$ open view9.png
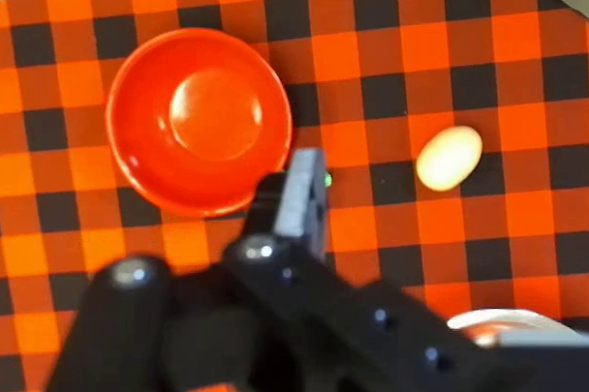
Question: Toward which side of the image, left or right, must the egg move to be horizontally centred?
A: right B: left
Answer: B

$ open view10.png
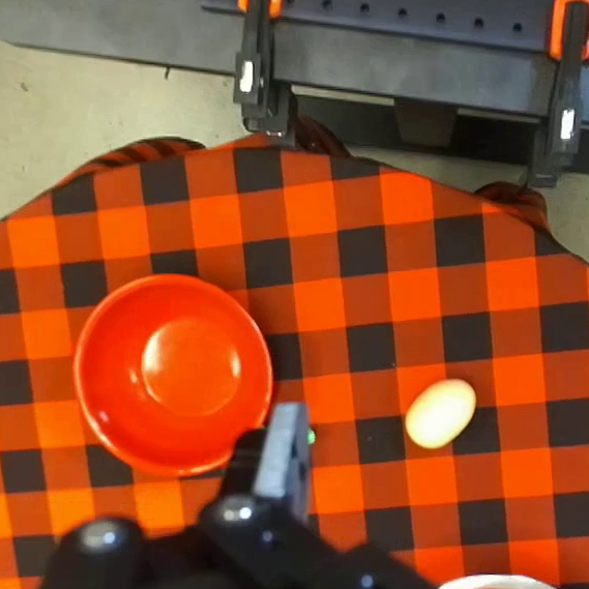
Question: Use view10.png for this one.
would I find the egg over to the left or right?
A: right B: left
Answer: A

